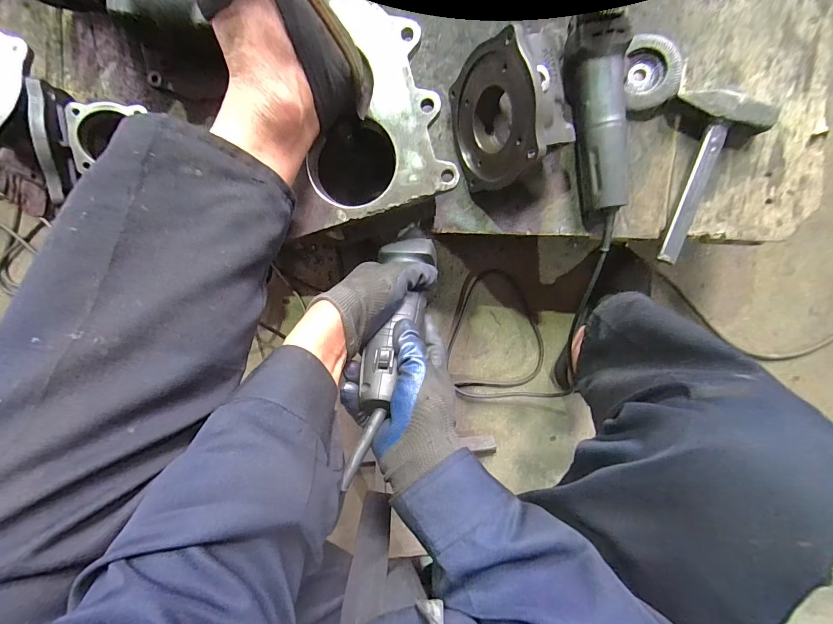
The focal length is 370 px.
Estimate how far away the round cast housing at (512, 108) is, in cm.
44.8
